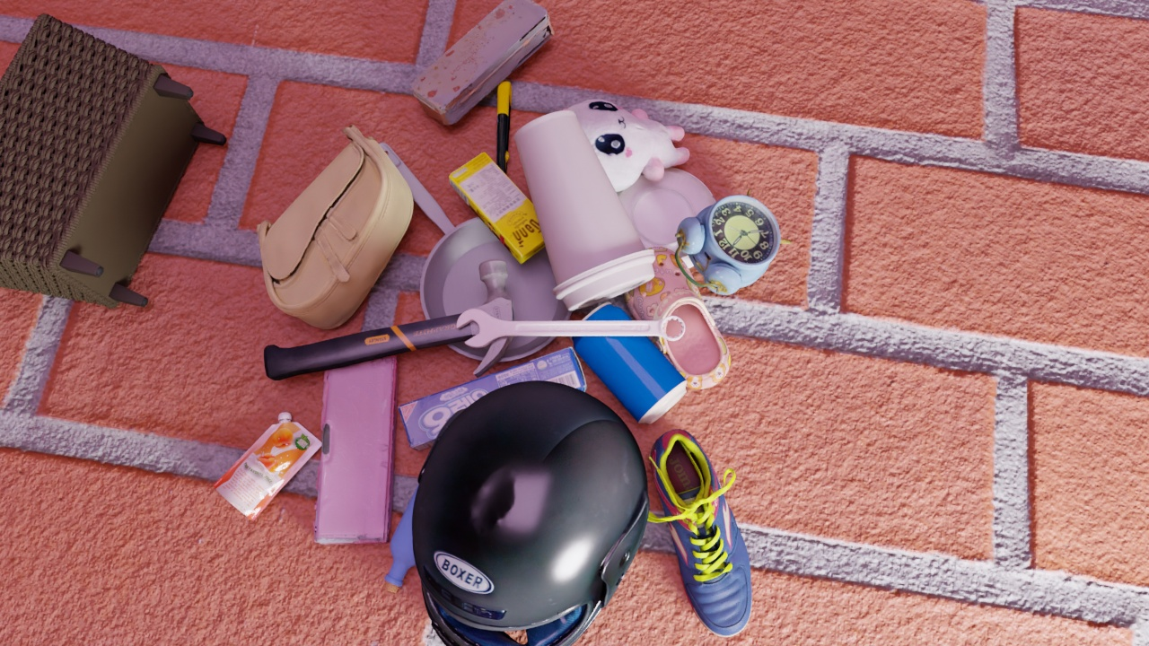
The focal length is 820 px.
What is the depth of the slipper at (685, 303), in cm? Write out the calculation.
Edges: (652, 251), (729, 367)
Physical size across the line of sight: about 17.6 cm
Size in pixels = sqrt((729 - 652)^2 + (367 - 251)^2) = 139 px
Distance from the camera = focal length * physical size / size in pixels = 820 * 17.6 / 139 = 103.8 cm
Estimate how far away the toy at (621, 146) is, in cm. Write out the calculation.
Edges: (569, 107), (688, 158)
Physical size across the line of sight: about 17.3 cm
Size in pixels = sqrt((688 - 569)^2 + (158 - 107)^2) = 129 px
Distance from the camera = focal length * physical size / size in pixels = 820 * 17.3 / 129 = 110.0 cm
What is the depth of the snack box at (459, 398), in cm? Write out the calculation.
Edges: (405, 430), (581, 366)
Physical size across the line of sight: about 23.1 cm
Size in pixels = sqrt((581 - 405)^2 + (430 - 366)^2) = 187 px
Distance from the camera = focal length * physical size / size in pixels = 820 * 23.1 / 187 = 101.3 cm
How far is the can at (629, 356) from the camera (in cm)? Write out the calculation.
Edges: (585, 315), (670, 409)
Physical size across the line of sight: about 15.6 cm
Size in pixels = sqrt((670 - 585)^2 + (409 - 315)^2) = 127 px
Distance from the camera = focal length * physical size / size in pixels = 820 * 15.6 / 127 = 100.7 cm
